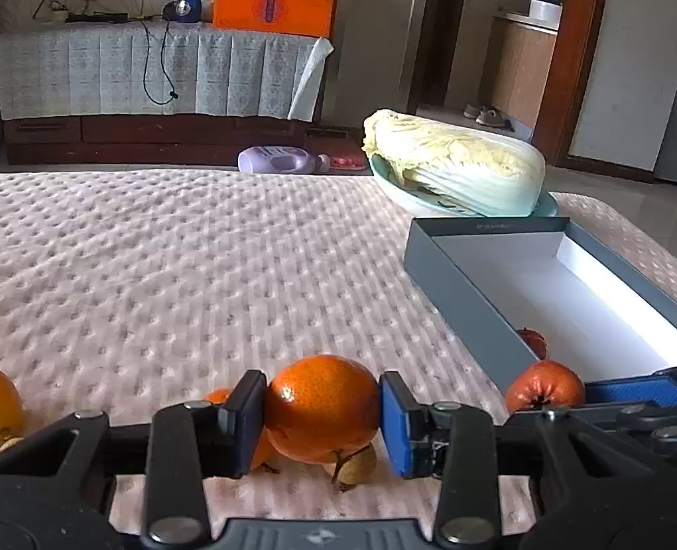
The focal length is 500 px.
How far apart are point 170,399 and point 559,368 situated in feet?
0.606

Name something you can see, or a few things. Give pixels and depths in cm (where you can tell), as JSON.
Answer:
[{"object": "orange mandarin", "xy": [323, 407], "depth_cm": 13.9}, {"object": "small tan fruit", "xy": [358, 465]}]

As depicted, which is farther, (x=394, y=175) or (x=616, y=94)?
(x=616, y=94)

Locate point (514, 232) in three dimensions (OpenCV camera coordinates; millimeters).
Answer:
(153, -36, 410)

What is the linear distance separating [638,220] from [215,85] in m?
2.065

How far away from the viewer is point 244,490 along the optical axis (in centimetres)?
20.1

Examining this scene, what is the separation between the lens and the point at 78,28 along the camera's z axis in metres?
1.424

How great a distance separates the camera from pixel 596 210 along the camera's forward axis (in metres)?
0.594

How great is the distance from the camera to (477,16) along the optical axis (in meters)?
3.147

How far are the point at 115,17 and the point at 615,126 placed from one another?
2.686 meters

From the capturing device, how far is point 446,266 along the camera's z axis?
12.76 inches

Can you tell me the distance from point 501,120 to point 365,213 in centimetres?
312.0

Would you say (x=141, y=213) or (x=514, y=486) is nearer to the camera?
(x=514, y=486)

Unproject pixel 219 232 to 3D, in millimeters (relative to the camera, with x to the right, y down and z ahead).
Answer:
(-97, -34, 394)

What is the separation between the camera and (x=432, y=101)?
3.403 metres

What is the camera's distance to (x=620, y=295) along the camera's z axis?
0.370 meters

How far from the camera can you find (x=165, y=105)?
1568 millimetres

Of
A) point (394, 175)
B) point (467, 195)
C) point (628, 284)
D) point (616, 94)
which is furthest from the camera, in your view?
point (616, 94)
